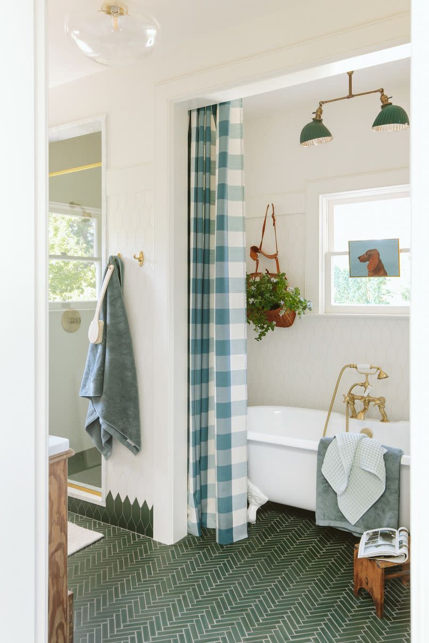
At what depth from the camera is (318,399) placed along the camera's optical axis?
12.9 feet

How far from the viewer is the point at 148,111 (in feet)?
9.34

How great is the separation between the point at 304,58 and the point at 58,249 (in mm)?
1922

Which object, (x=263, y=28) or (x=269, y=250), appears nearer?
(x=263, y=28)

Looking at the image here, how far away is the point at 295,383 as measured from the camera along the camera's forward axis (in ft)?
13.2

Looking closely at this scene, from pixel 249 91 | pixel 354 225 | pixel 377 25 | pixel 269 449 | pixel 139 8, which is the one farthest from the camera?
pixel 354 225

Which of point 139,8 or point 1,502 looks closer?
point 1,502

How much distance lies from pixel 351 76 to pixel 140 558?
10.0 ft

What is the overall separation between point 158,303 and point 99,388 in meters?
0.62

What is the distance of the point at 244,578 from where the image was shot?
2469mm

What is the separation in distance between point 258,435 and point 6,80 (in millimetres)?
2694

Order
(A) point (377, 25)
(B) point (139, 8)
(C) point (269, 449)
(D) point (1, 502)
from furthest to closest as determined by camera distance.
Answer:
(C) point (269, 449) → (A) point (377, 25) → (B) point (139, 8) → (D) point (1, 502)

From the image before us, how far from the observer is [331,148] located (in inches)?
148

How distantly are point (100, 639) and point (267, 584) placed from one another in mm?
838

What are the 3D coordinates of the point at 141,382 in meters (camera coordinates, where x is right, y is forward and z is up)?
(-0.44, 2.93, -0.37)

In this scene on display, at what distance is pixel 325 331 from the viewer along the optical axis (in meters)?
3.88

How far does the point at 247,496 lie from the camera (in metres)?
3.11

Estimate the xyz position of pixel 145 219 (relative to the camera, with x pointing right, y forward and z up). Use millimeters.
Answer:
(-411, 2887, 602)

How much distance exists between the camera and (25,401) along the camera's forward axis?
2.25 feet

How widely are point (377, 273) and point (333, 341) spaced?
619 mm

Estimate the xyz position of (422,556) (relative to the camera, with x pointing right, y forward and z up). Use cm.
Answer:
(22, 50, -24)

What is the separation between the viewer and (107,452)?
303 cm

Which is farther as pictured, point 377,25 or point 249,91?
point 249,91
